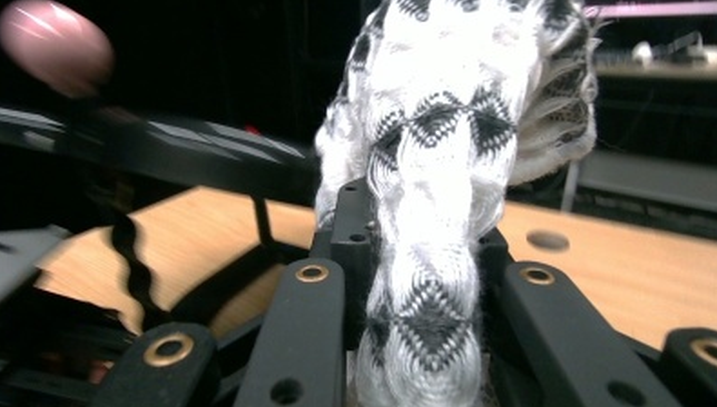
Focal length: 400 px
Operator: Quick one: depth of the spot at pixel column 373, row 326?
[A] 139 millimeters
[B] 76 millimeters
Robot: B
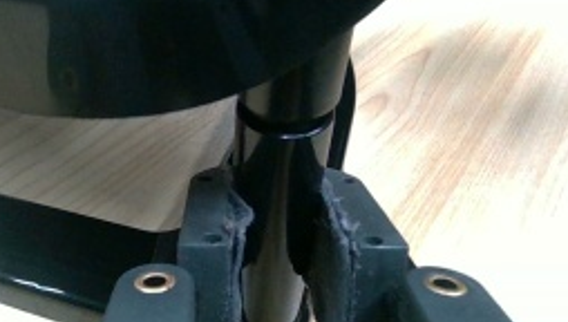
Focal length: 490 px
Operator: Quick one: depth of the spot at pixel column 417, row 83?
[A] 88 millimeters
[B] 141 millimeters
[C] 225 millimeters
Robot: C
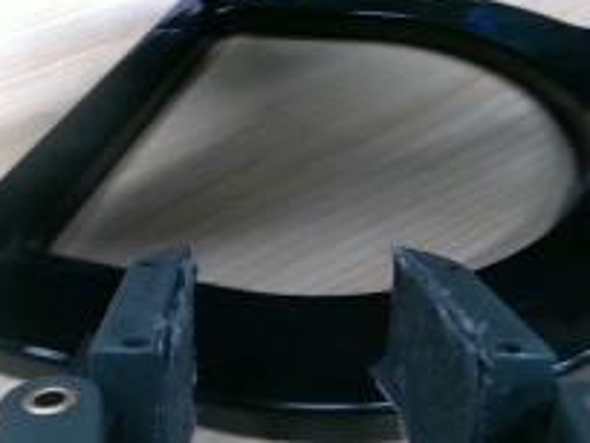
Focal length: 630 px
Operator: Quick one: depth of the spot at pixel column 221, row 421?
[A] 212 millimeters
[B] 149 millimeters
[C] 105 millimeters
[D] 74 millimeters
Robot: B
